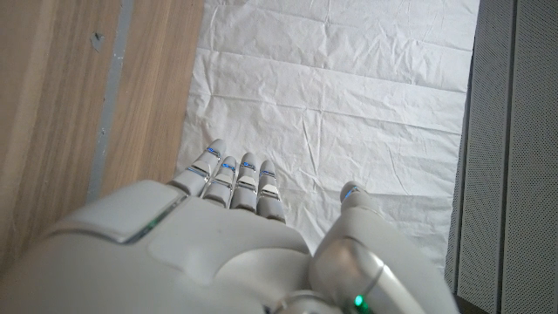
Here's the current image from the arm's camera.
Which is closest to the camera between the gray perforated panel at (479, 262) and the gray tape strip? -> Should be the gray tape strip.
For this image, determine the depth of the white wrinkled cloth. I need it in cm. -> Maybe 56 centimetres.
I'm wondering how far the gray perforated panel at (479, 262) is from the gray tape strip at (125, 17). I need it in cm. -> Looks like 170 centimetres.
